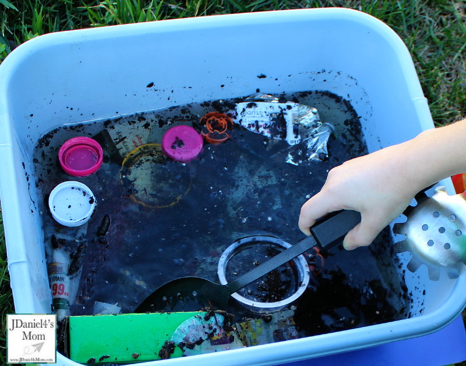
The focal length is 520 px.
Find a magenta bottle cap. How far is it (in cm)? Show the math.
Pixel: (80, 156)
Opposite edges: (58, 158), (103, 154)
Size in the image = sqrt((103 - 58)^2 + (158 - 154)^2) = 45 px
Actual size ≈ 3.9 cm
Depth = focal length * actual size / size in the image = 520 * 3.9 / 45 = 45.1 cm
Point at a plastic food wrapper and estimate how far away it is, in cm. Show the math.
Pixel: (286, 125)
Opposite edges: (237, 103), (326, 145)
Size in the image = sqrt((326 - 237)^2 + (145 - 103)^2) = 98 px
Actual size ≈ 9.0 cm
Depth = focal length * actual size / size in the image = 520 * 9.0 / 98 = 47.8 cm
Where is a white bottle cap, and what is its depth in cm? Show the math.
Pixel: (71, 204)
Opposite edges: (48, 198), (95, 209)
Size in the image = sqrt((95 - 48)^2 + (209 - 198)^2) = 48 px
Actual size ≈ 3.9 cm
Depth = focal length * actual size / size in the image = 520 * 3.9 / 48 = 42.2 cm
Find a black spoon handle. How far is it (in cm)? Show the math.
Pixel: (318, 238)
Opposite edges: (230, 289), (359, 213)
Size in the image = sqrt((359 - 230)^2 + (289 - 213)^2) = 150 px
Actual size ≈ 10.2 cm
Depth = focal length * actual size / size in the image = 520 * 10.2 / 150 = 35.4 cm
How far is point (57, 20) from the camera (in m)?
0.51
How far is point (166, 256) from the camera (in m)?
0.43
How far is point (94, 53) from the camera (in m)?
0.40
